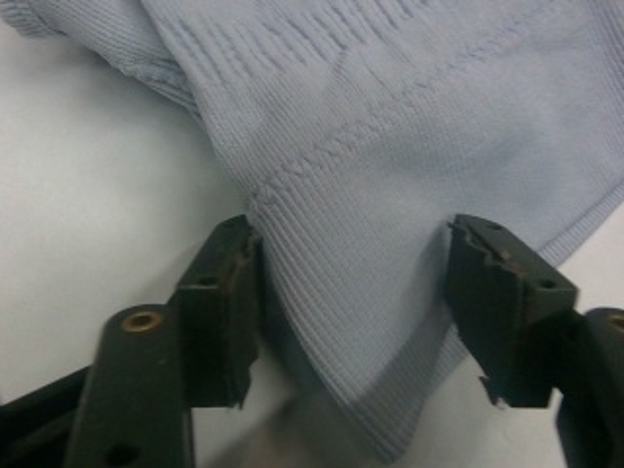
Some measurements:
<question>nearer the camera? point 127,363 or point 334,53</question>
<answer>Point 127,363 is closer to the camera.</answer>
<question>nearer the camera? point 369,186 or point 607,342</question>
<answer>Point 607,342 is closer to the camera.</answer>
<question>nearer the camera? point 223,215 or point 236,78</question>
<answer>Point 236,78 is closer to the camera.</answer>
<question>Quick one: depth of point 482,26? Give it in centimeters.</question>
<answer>10.0 cm from the camera.</answer>
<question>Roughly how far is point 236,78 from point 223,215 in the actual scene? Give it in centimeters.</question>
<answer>~4.1 cm</answer>
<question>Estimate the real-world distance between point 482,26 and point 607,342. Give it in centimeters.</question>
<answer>7.7 cm</answer>
